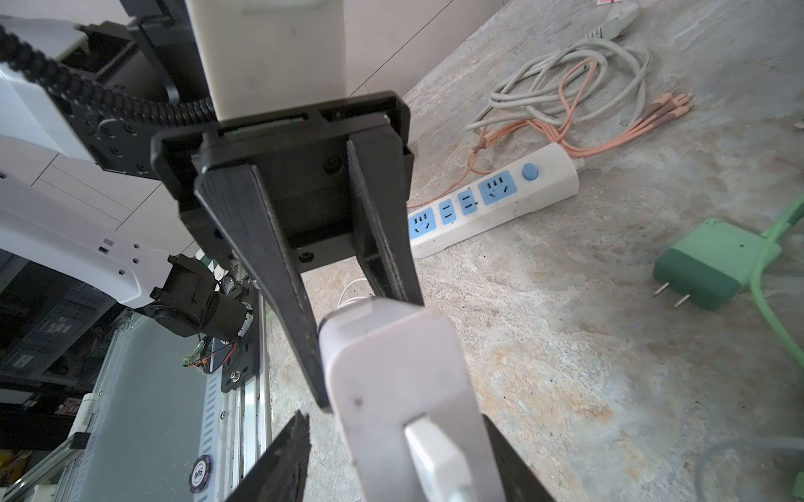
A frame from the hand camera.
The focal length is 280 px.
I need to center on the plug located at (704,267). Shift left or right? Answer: Right, that's it.
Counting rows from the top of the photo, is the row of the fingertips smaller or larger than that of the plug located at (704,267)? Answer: The row number is larger for the fingertips.
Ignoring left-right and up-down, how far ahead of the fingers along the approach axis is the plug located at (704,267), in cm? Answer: Close to 10.6 cm.
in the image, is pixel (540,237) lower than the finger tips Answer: No.
